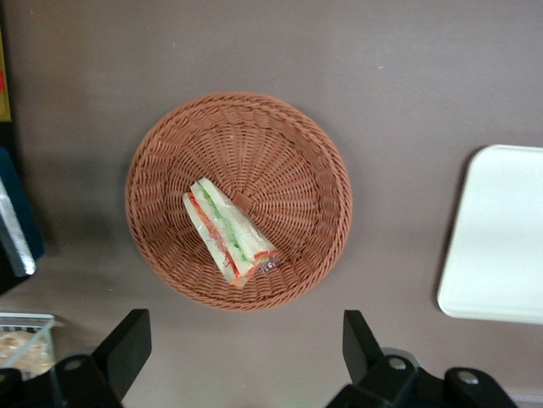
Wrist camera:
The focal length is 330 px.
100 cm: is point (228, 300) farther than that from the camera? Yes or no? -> no
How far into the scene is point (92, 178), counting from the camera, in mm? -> 474 mm
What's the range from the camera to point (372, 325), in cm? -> 53.0 cm
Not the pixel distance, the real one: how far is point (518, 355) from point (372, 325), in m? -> 0.249 m
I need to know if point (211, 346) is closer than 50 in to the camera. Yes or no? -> yes
